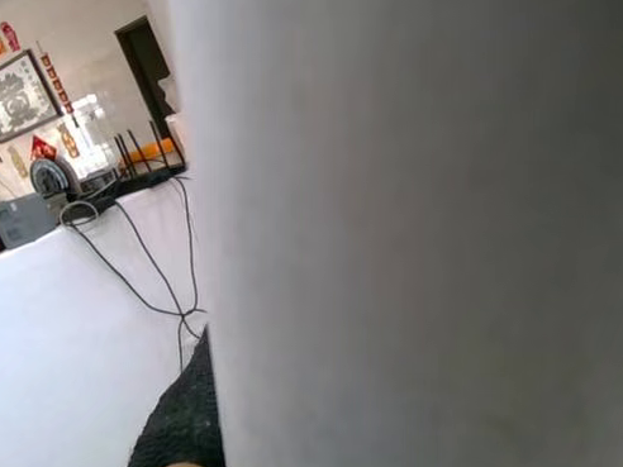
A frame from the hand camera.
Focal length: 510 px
The depth of the surface at (418,347) is 2.1 inches.
In the real scene, the surface at (419,352) and the surface at (604,34) are separated by 1.3 inches, point to point.
The z-distance from the camera to the surface at (250,338) is 2.4 inches.
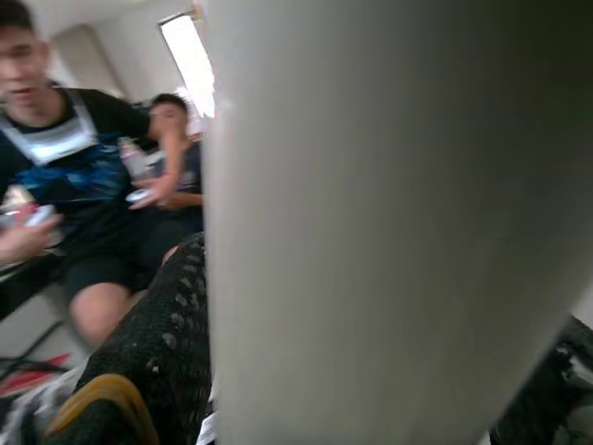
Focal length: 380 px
The depth of the surface at (534,292) is 1.8 inches.
In the real scene, the surface at (437,302) and the surface at (54,106) are separated by 45.4 inches, point to point.
The z-distance from the camera to the surface at (24,29) is 33.7 inches.
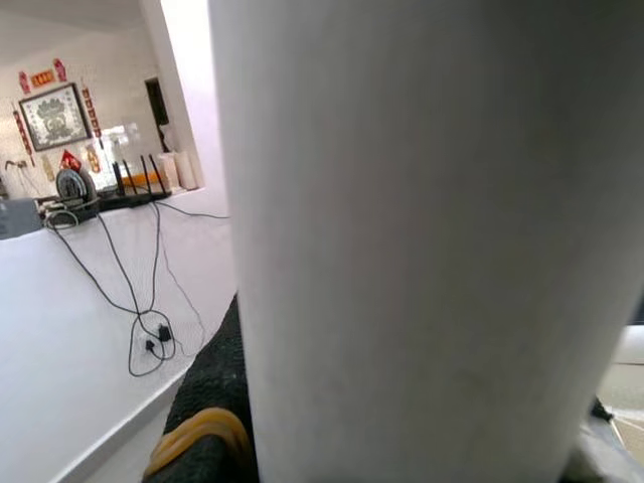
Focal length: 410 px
The depth of the surface at (400,263) is 2.2 inches.
In the real scene, the surface at (638,216) and the surface at (337,108) are separated by 1.6 inches, point to point.
The z-distance from the camera to the surface at (214,454) is 2.4 inches.
